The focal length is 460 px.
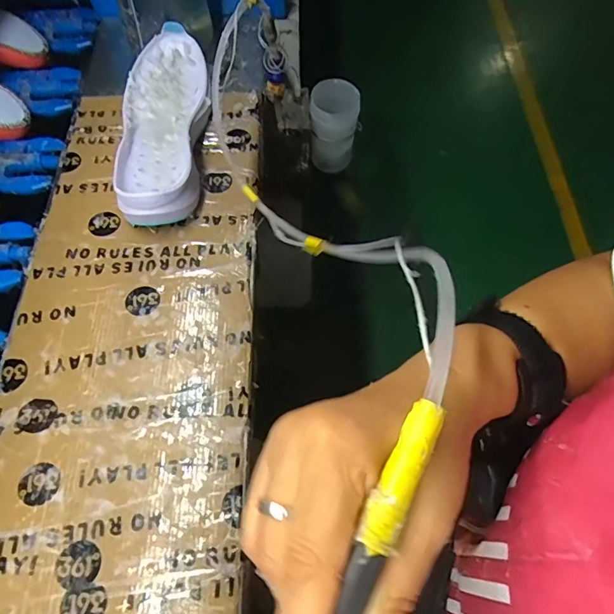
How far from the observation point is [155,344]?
0.449 m

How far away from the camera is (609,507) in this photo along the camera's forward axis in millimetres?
176

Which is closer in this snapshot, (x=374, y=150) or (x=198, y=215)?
(x=198, y=215)

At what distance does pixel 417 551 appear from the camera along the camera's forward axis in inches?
6.04

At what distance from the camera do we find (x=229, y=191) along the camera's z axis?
1.768 ft

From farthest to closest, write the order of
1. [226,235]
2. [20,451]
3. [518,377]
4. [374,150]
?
[374,150], [226,235], [20,451], [518,377]

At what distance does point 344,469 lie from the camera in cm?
14.8

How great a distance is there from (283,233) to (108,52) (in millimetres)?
447

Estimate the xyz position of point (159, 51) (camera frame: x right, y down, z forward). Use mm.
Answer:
(-187, -325, 588)

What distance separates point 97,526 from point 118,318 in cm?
18.8

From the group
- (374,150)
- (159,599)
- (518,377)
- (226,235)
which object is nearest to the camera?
(518,377)

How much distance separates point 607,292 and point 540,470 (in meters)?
0.119

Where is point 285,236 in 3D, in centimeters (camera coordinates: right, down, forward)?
(-2.1, -6.8, 44.8)

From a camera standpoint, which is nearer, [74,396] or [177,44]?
[74,396]

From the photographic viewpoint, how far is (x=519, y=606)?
192 millimetres

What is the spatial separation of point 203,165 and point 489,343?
1.436ft

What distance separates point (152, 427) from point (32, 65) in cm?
61.5

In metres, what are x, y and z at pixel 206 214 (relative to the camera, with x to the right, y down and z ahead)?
(-0.113, -0.104, 0.522)

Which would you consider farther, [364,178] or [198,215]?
[364,178]

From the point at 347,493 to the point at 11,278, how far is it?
0.525 meters

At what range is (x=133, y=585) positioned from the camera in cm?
35.9

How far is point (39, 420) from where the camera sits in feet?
1.363

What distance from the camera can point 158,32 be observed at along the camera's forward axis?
0.586m
